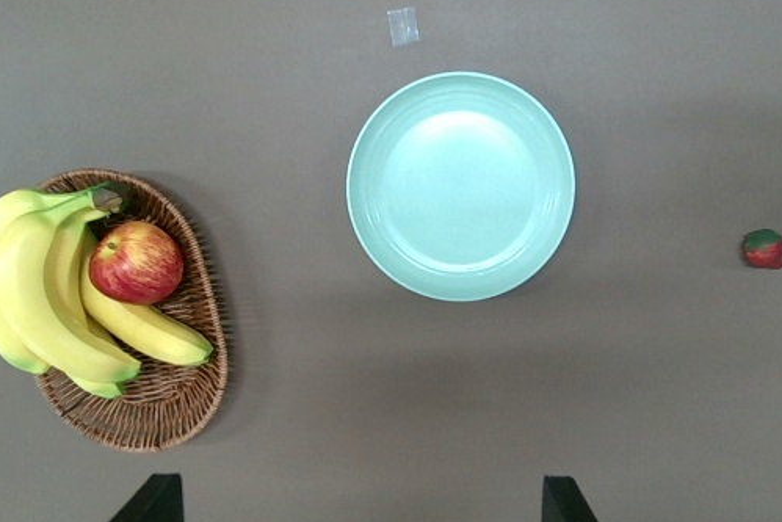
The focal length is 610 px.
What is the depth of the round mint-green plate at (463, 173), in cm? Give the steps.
Real size ~ 19.7 cm
Edge pixels: (460, 72), (460, 300)
Size in the image = 300 - 72 = 228 px
Distance from the camera = focal length * real size / size in the image = 610 * 19.7 / 228 = 52.7 cm
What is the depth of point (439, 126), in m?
0.54
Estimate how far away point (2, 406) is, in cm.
64.6
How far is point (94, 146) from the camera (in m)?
0.58
